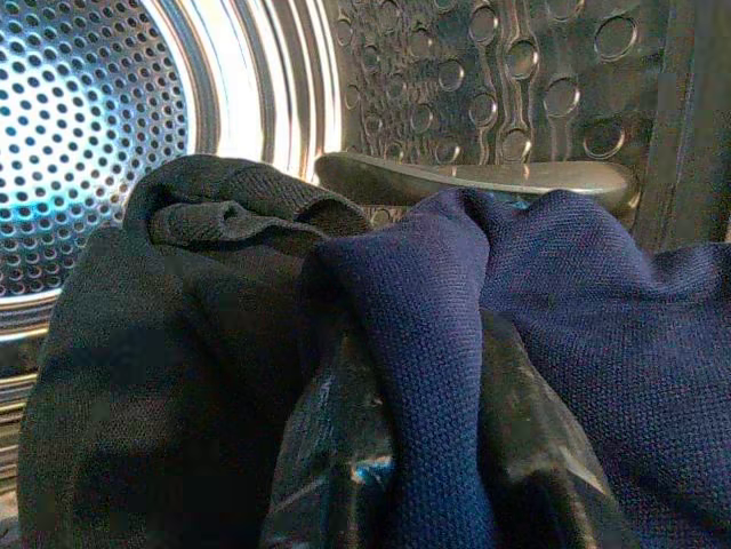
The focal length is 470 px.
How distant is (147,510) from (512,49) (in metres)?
0.31

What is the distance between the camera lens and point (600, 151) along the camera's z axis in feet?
0.86

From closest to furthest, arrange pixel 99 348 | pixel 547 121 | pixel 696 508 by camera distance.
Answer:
pixel 696 508, pixel 99 348, pixel 547 121

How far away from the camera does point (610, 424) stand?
76 mm

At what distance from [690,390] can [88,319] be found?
140mm

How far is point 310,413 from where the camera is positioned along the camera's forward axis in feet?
0.20

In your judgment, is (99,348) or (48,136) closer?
(99,348)

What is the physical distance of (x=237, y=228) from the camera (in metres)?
0.15

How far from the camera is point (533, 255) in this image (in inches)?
4.09

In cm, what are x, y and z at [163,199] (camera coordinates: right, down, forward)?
(-7.4, -2.8, 16.5)

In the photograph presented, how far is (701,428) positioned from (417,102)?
0.39m

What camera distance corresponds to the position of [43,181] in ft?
1.34

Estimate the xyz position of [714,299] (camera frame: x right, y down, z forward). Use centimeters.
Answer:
(7.1, 0.4, 9.5)

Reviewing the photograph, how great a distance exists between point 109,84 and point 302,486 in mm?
480

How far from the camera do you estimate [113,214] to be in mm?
439

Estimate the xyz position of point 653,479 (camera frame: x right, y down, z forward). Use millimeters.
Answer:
(43, 31, 70)

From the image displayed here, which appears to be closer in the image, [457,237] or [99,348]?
[457,237]

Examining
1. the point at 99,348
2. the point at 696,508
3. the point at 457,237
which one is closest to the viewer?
the point at 696,508

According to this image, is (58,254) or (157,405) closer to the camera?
(157,405)

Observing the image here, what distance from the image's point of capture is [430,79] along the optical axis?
385 millimetres

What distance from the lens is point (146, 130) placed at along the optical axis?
44.7 centimetres

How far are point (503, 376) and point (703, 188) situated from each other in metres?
0.20

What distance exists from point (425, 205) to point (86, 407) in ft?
0.32
